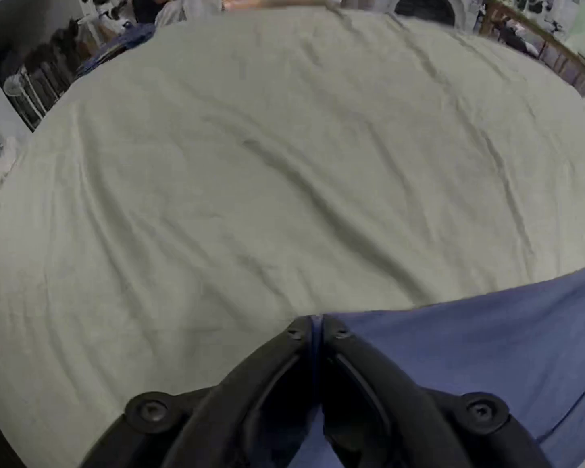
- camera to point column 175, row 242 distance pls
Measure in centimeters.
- About 16.4 centimeters from the camera.
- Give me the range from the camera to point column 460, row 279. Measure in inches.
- Estimated at 5.5 inches.
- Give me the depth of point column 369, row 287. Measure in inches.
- Its depth is about 5.7 inches.
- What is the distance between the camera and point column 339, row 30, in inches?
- 12.6 inches, roughly.
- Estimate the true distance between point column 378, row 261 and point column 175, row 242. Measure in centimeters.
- It's about 15.0 centimeters.
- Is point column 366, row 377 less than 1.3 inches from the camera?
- No.
